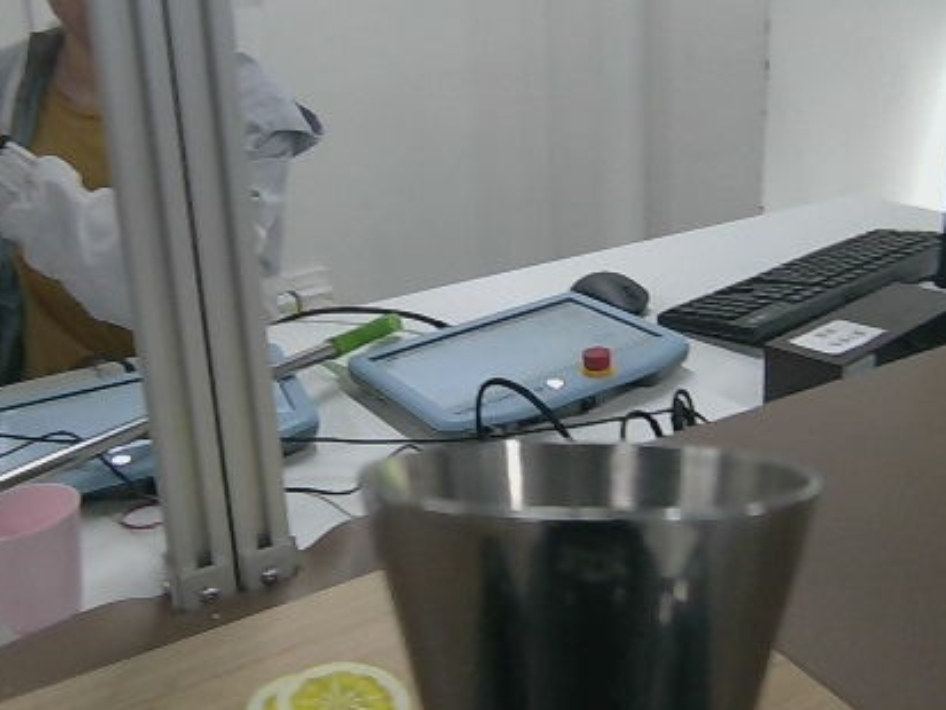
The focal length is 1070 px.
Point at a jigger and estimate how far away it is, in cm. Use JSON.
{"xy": [589, 630], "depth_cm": 17.0}
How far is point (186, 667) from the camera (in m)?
0.50
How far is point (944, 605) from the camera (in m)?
0.53
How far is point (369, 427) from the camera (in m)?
1.01
